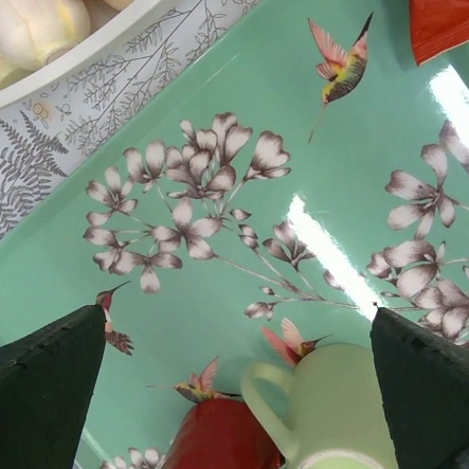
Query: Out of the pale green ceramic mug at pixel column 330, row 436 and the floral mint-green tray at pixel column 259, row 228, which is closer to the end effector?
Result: The pale green ceramic mug.
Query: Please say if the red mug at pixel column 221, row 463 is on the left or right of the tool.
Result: Left.
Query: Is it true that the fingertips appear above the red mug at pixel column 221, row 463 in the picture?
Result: Yes.
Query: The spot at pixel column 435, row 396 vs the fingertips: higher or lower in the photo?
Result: Lower.
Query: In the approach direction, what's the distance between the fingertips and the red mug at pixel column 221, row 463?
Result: 1.2 centimetres.
